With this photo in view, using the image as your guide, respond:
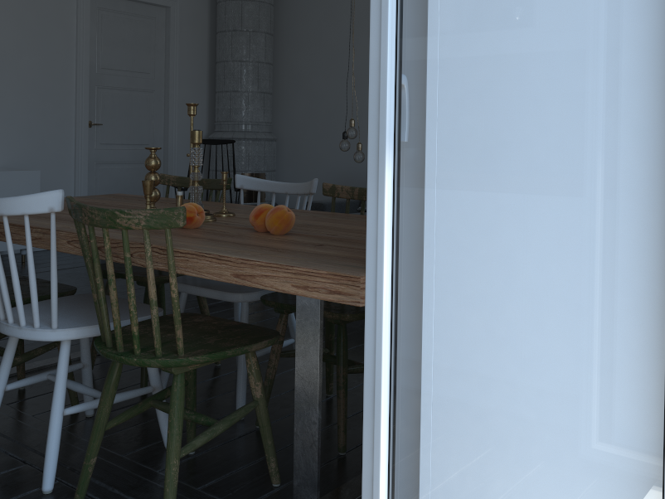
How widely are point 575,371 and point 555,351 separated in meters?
0.59

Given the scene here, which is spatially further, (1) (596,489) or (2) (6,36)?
(1) (596,489)

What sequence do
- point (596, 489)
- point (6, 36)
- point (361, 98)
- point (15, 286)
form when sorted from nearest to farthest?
point (15, 286) → point (6, 36) → point (361, 98) → point (596, 489)

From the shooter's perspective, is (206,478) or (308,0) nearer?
(206,478)

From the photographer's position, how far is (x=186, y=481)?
2224 mm

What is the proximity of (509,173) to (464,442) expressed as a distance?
5.88 m

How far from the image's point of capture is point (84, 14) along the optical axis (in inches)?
256

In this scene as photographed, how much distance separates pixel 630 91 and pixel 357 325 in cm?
1430

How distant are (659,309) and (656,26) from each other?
20.7 feet

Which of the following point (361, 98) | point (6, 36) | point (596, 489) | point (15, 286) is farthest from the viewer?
point (596, 489)

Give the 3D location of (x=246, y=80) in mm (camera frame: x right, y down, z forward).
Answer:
(-891, -1740, 7427)

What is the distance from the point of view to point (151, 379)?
238 cm

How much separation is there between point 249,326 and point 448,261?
570 inches

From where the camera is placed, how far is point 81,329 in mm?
2168

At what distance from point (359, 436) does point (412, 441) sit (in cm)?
1355

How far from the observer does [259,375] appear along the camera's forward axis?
214 centimetres

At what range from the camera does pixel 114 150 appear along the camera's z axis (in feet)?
23.1

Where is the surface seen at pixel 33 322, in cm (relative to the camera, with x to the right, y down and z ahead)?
(-85, 20, 215)

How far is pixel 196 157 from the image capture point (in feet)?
8.04

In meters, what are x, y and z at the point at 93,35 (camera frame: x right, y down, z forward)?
(-2.24, -2.00, 6.69)

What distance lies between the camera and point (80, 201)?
3.21 meters

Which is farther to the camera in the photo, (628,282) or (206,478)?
(628,282)

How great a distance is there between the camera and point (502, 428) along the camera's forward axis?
52.3 ft
